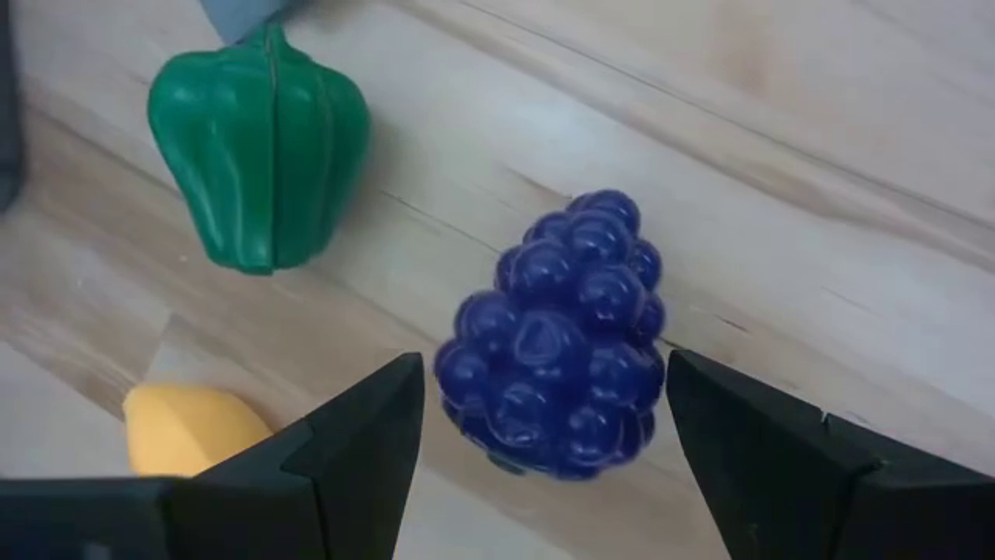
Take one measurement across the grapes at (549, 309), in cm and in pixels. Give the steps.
Physical size: about 5.2 cm
Endpoints: (549, 213), (549, 475)
Size in pixels = 475 - 213 = 262 px
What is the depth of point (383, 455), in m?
0.079
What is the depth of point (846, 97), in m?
0.123
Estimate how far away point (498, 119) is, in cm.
13.9
